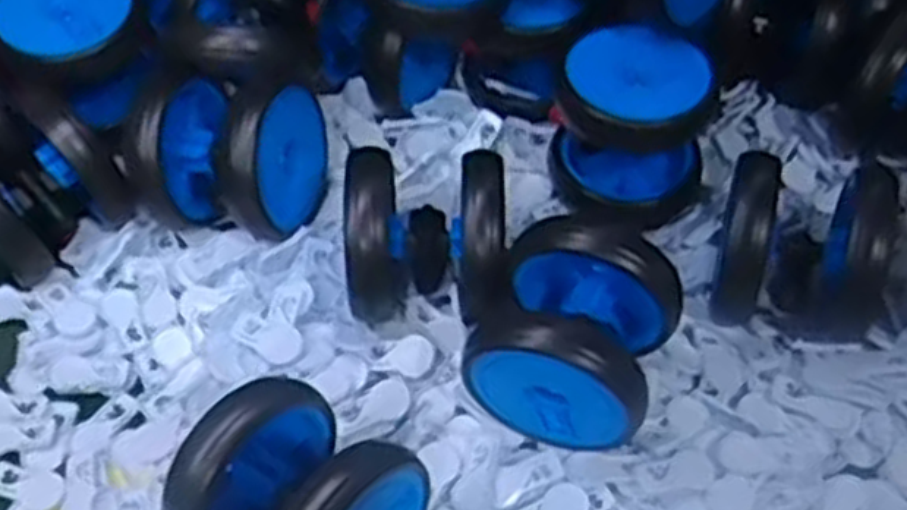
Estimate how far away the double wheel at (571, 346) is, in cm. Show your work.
Endpoints: (616, 223), (538, 442)
Real size ≈ 17.0 cm
Size in the image = √((616 - 538)² + (442 - 223)²) = 232 px
Focal length ≈ 1010 px
Distance from the camera = focal length × real size / size in the image = 1010 × 17.0 / 232 = 74.0 cm
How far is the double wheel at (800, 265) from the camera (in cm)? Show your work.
Endpoints: (868, 161), (841, 340)
Real size ≈ 14.2 cm
Size in the image = √((868 - 841)² + (340 - 161)²) = 181 px
Distance from the camera = focal length × real size / size in the image = 1010 × 14.2 / 181 = 79.2 cm
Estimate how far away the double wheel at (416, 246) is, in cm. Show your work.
Endpoints: (380, 147), (380, 324)
Real size ≈ 13.9 cm
Size in the image = 324 - 147 = 177 px
Distance from the camera = focal length × real size / size in the image = 1010 × 13.9 / 177 = 79.3 cm
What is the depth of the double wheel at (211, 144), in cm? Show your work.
Endpoints: (121, 155), (328, 155)
Real size ≈ 17.5 cm
Size in the image = 328 - 121 = 207 px
Distance from the camera = focal length × real size / size in the image = 1010 × 17.5 / 207 = 85.4 cm
